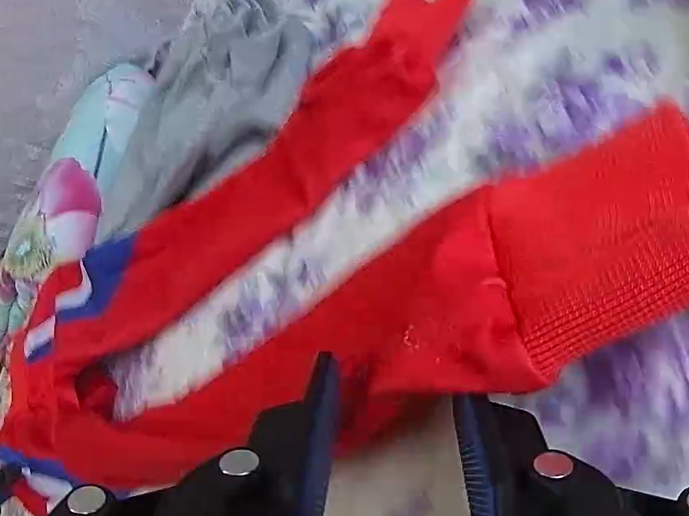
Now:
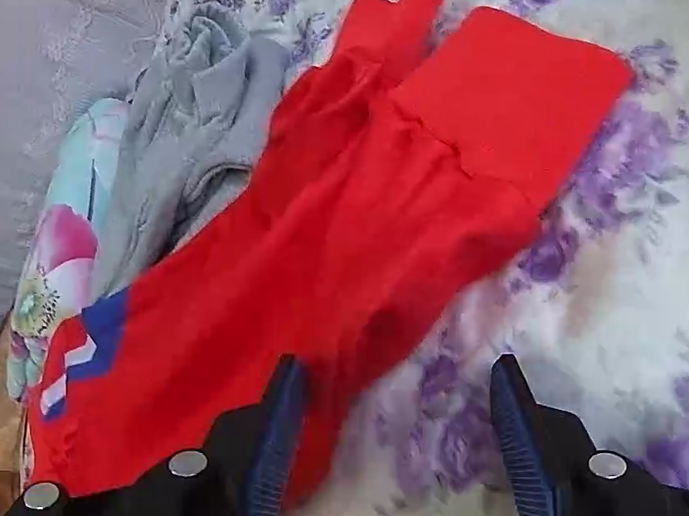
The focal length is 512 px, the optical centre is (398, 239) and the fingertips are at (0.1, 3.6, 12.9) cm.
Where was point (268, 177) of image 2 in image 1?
[295, 139]
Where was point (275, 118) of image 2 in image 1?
[306, 88]
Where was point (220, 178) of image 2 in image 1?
[245, 138]
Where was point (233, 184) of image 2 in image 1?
[256, 145]
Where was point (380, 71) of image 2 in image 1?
[411, 55]
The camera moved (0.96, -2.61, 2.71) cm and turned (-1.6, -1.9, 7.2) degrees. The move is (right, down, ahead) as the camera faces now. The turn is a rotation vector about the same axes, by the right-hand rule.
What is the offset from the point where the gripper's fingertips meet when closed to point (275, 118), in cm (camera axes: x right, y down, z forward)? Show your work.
Match in image 1: (306, 88)
Lens distortion: too large to triangulate
Estimated depth: about 23.8 cm
Right of the camera: about -5.9 cm
Down from the camera: about -5.9 cm
From the fingertips = (right, down, depth) - fingertips = (-5.9, -5.9, 23.8) - (0.1, 3.6, 12.9) = (-6.0, -9.5, 10.9) cm
Between the fingers? no
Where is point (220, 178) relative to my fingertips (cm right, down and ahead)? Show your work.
Match in image 1: (245, 138)
Lens distortion: small
Without the rotation = (245, 138) rotated by (1.6, 1.9, -7.2) degrees = (250, 143)
Parallax in y = 143 - 178 = -35 px
Pixels from centre = 143 - 239 = -96 px
Depth = (focal length * move down - pixels from centre * move ahead) / parallax = (512 * (-2.61) - (-96) * 2.71) / (-35) = (-1336.32 - (-260.16)) / (-35) = -1076.16 / (-35) = 30.7 cm
Right of the camera: about -11.1 cm
Down from the camera: about -3.9 cm
From the fingertips = (right, down, depth) - fingertips = (-11.1, -3.9, 30.7) - (0.1, 3.6, 12.9) = (-11.2, -7.5, 17.8) cm
Between the fingers? no
